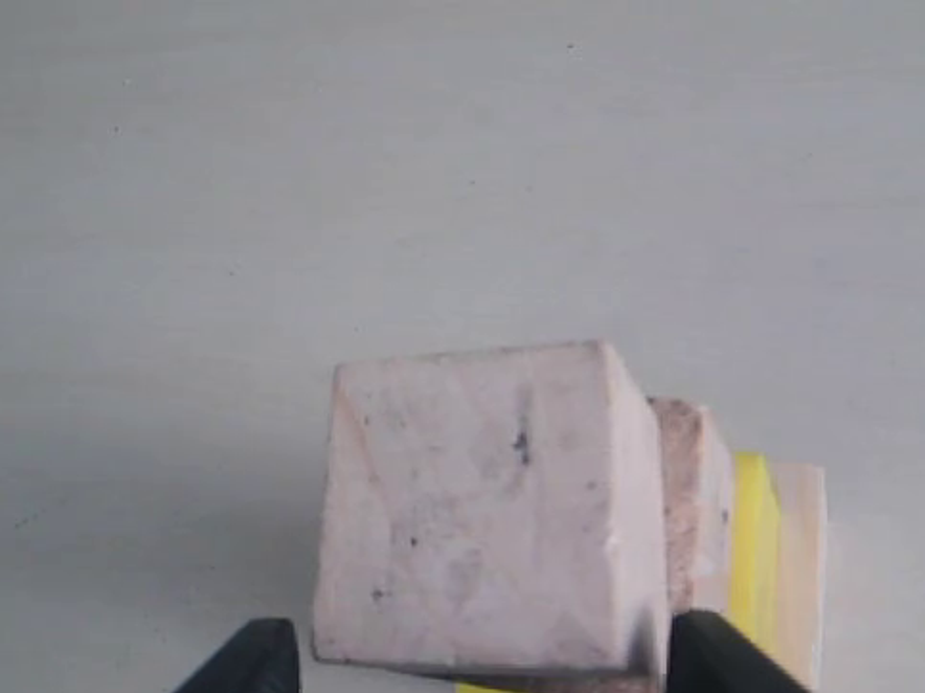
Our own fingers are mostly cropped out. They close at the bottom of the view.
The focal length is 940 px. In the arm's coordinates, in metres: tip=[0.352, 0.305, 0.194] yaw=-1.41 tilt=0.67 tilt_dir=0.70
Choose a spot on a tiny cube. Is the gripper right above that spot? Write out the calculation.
Tiny cube: pixel (485, 506)
Where the gripper would land: (483, 685)
Offset right in the picture ≈ 0.002 m
Offset up in the picture ≈ 0.022 m
Picture right, in the arm's axes = (cos(yaw), sin(yaw)) = (cos(-1.41), sin(-1.41)) = (0.160, -0.987)
Picture up, in the arm's axes = (-sin(yaw), cos(yaw)) = (0.987, 0.160)
Move = offset right · picture right + offset up · picture up = 0.002 · (0.160, -0.987) + 0.022 · (0.987, 0.160) = (0.022, 0.002) m
Target = tip + move = (0.352, 0.305) + (0.022, 0.002) = (0.374, 0.307) m
Length of the move = √(0.022² + 0.002²) = 0.022 m
Lined up (within 0.02 m)? 0.022 ≥ 0.02, so no
